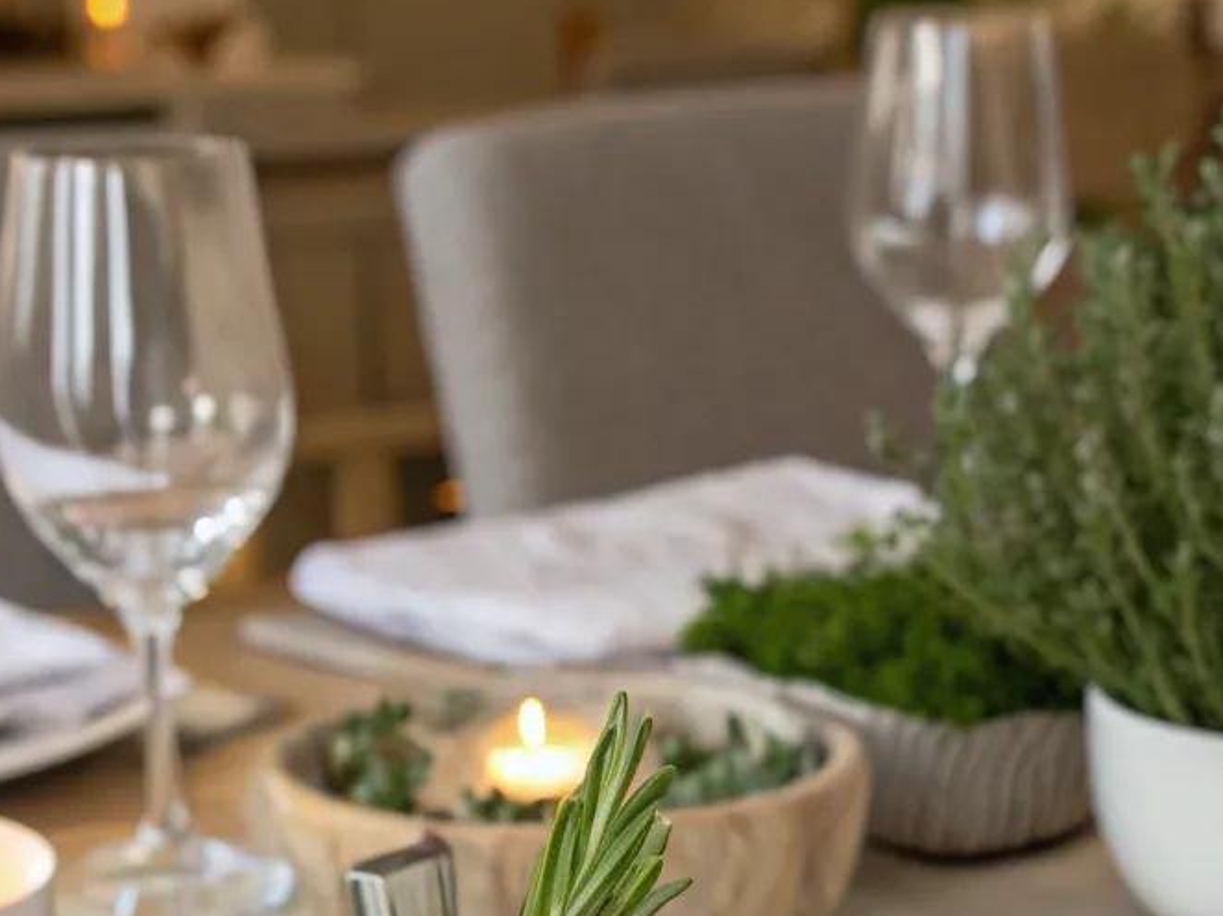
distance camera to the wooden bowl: 1.17 m
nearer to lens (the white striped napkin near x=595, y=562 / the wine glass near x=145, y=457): the wine glass
